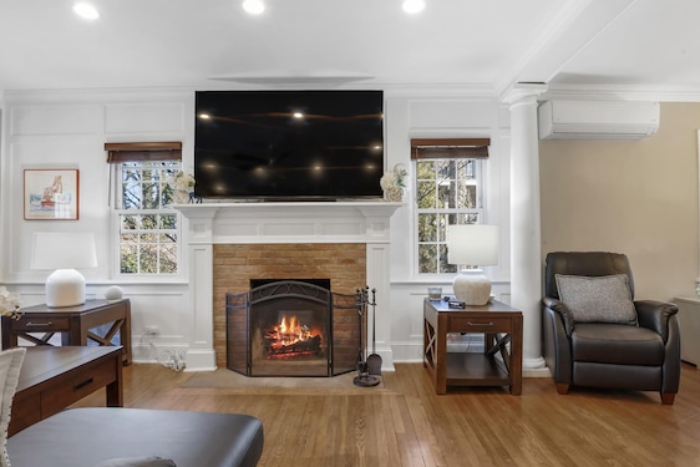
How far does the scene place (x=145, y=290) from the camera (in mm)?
3612

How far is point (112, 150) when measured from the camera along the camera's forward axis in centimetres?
364

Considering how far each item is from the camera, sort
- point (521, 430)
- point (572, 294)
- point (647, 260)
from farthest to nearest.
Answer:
point (647, 260) → point (572, 294) → point (521, 430)

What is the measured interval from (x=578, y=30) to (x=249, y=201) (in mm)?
2777

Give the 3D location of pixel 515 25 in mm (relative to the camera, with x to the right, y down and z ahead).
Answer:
(1120, -1407, 2590)

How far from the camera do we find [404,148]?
3577mm

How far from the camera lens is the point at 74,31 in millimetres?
2706

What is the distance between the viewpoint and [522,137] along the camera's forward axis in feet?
10.7

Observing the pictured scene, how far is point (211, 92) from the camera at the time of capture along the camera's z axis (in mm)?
3459

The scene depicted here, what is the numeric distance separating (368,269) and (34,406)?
2362 millimetres

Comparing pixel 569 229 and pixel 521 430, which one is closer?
pixel 521 430

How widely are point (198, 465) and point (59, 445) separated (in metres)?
0.46

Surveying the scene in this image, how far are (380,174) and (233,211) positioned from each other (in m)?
1.34

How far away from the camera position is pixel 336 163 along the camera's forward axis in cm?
341

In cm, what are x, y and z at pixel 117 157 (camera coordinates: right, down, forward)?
(-219, -71, 366)

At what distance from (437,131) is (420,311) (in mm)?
1702

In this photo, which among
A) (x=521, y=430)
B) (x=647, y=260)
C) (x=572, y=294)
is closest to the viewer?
(x=521, y=430)

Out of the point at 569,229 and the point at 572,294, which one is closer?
the point at 572,294

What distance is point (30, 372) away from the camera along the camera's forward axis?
5.47ft

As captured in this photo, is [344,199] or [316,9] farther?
[344,199]

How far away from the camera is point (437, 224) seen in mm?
3682

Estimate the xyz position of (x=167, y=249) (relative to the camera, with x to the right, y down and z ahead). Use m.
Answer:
(-1.78, 0.16, 3.75)

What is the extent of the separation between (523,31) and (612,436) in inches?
104
